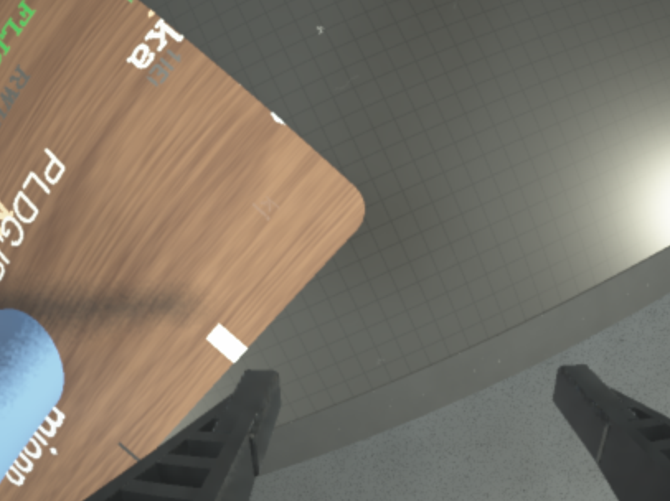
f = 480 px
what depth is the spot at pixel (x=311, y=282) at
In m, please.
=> 0.204
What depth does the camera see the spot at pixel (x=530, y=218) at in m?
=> 0.195
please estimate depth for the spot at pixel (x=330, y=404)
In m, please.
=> 0.212
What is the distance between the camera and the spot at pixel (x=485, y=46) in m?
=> 0.185
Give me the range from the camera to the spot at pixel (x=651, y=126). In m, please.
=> 0.186
